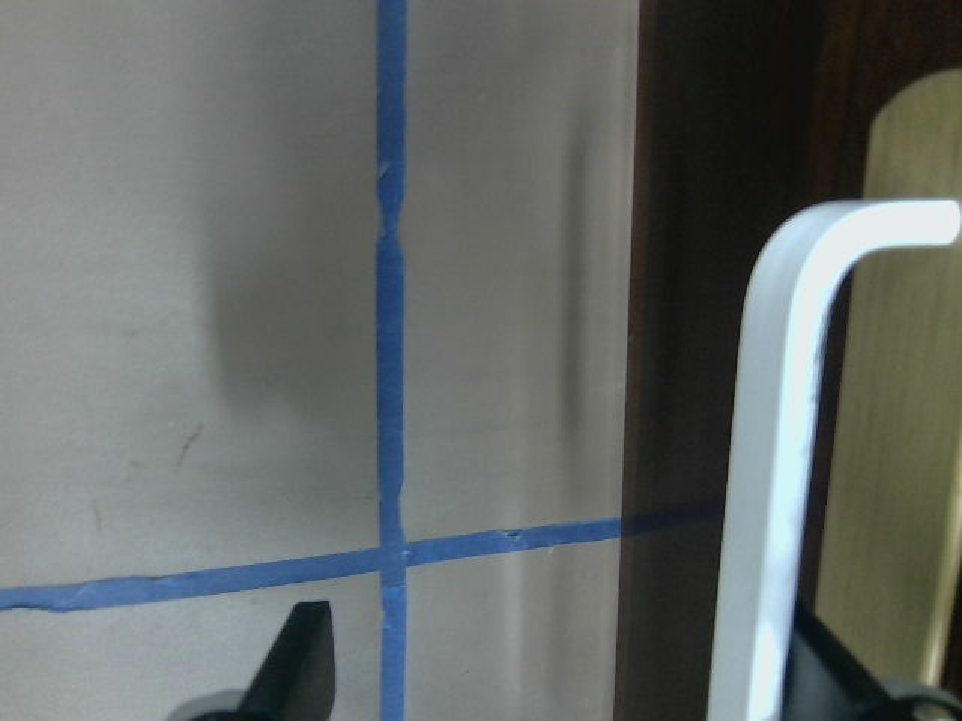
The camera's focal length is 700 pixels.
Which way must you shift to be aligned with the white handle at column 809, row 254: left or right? Right
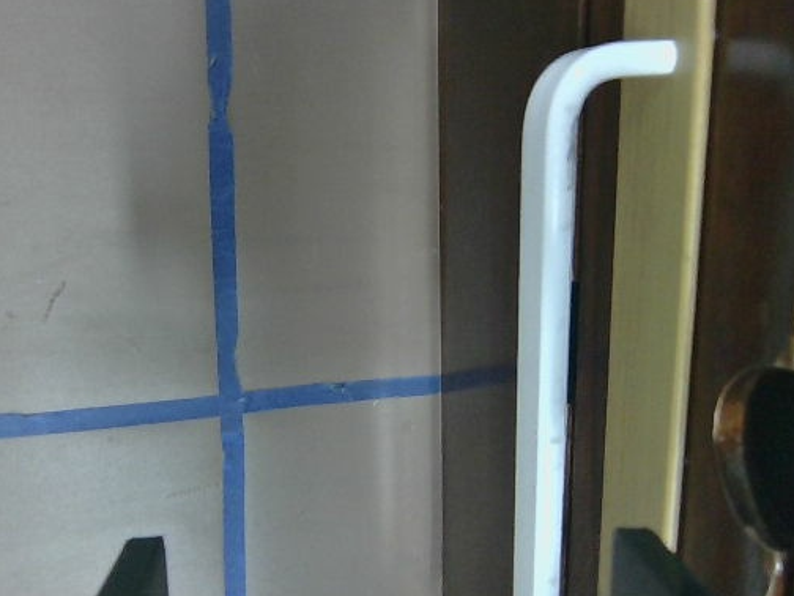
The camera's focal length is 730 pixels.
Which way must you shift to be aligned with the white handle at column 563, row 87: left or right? Right
